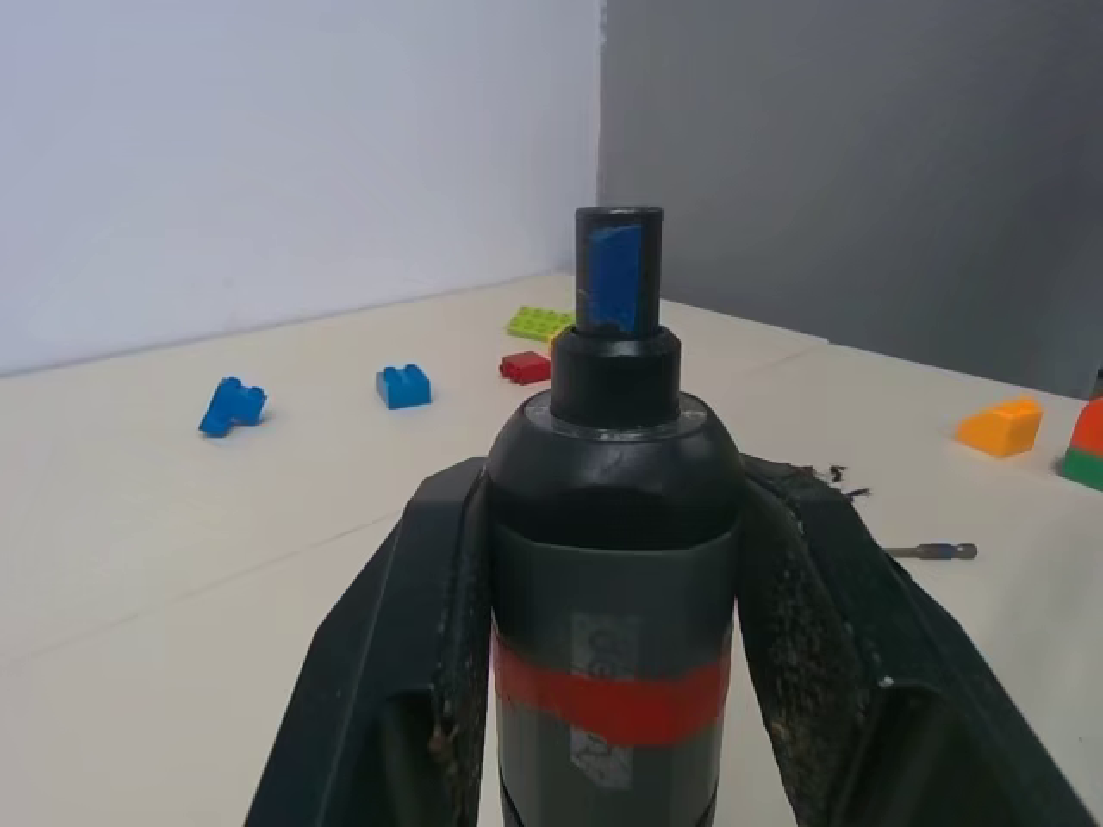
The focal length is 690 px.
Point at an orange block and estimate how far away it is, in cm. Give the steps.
Location: (1005, 429)
Edge pixels: (994, 407), (1007, 455)
Apparent size = √((1007 - 994)² + (455 - 407)²) = 50 px
True size ≈ 3.2 cm
Distance = focal length · true size / apparent size = 690 · 3.2 / 50 = 44.2 cm
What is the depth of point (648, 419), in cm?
8.1
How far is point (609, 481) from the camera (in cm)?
7.7
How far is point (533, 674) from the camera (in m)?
0.09
